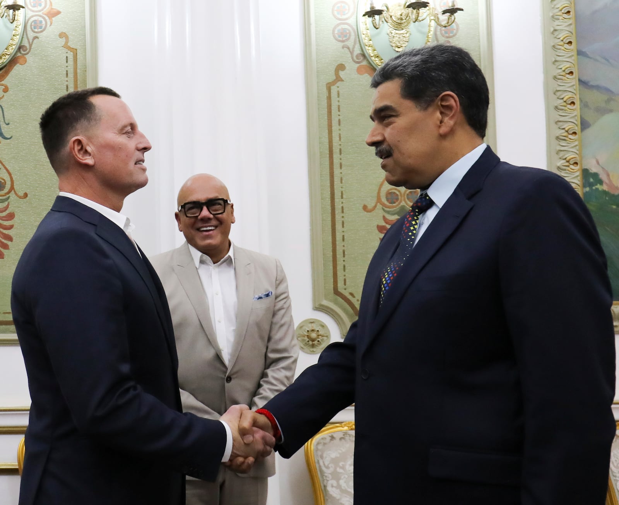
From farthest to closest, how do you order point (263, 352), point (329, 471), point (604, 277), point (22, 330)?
1. point (329, 471)
2. point (263, 352)
3. point (22, 330)
4. point (604, 277)

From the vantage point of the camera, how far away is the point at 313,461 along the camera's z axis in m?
3.56

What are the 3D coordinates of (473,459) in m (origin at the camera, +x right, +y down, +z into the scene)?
(0.37, 0.47, 1.44)

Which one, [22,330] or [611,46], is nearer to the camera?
[22,330]

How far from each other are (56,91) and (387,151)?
2905 millimetres

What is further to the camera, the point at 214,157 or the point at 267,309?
the point at 214,157

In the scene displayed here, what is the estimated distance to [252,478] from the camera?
284cm

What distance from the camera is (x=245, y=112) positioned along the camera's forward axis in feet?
12.6

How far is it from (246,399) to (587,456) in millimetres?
1760

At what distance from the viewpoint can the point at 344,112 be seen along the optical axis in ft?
13.2

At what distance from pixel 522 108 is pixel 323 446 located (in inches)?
96.1

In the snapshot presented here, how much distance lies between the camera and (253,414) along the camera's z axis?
2096 mm

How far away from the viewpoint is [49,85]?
399 centimetres

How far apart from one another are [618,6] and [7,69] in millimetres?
3916

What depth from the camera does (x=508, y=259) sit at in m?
1.44

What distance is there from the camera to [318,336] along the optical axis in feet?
12.9

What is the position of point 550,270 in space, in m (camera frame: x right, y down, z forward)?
(0.52, 0.04, 1.37)

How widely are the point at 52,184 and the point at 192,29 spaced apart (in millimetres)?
1296

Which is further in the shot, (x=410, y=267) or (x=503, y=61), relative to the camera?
(x=503, y=61)

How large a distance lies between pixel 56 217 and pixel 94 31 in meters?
2.67

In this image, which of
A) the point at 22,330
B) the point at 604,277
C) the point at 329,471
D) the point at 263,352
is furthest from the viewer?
the point at 329,471

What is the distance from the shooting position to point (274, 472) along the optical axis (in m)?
2.99

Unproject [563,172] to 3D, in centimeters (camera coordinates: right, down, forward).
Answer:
(161, -51, 404)
